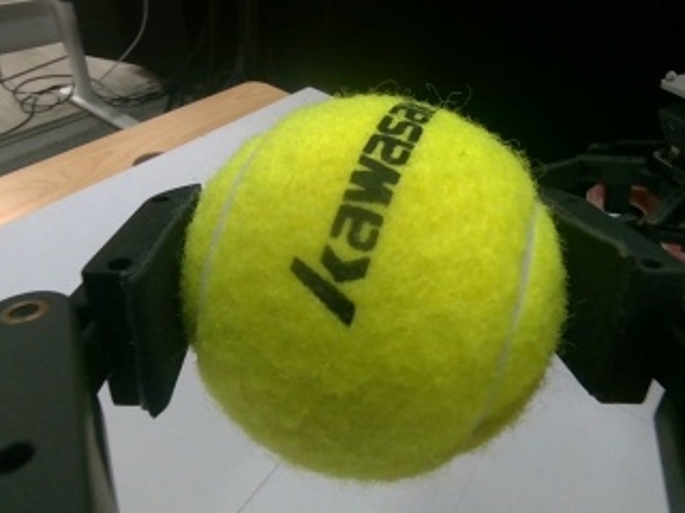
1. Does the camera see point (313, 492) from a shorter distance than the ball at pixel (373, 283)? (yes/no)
no
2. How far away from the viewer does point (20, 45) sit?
159.3 cm
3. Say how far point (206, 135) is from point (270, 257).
48.6 cm
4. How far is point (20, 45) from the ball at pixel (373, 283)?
204.8 cm
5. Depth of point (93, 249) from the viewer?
35.9 cm
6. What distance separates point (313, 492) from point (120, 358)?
20.4 cm
